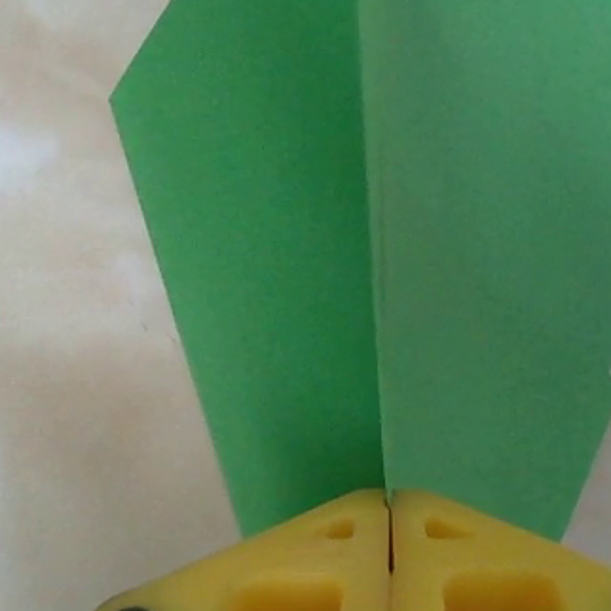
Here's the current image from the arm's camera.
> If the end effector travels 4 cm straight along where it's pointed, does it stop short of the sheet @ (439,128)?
Yes.
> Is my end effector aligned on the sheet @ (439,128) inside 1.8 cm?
No.
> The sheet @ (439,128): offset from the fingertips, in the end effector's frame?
1.0 cm to the right; 3.4 cm up; 5.9 cm forward.
